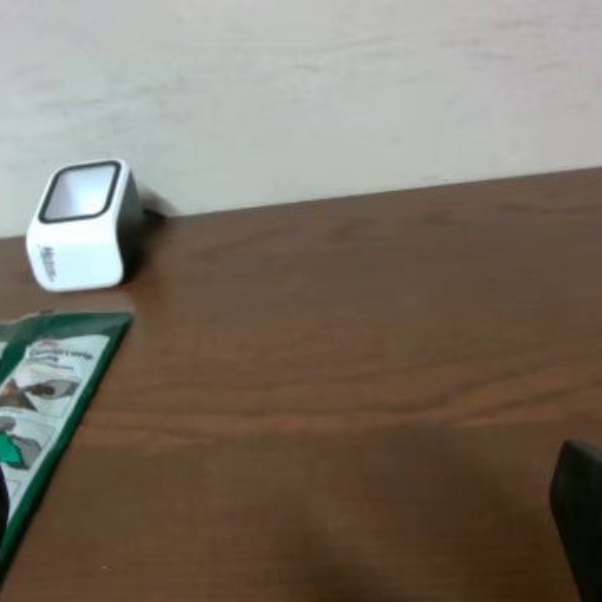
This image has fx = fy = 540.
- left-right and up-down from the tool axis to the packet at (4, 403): Left 7 inches, down 6 inches.
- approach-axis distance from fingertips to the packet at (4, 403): 9 inches.
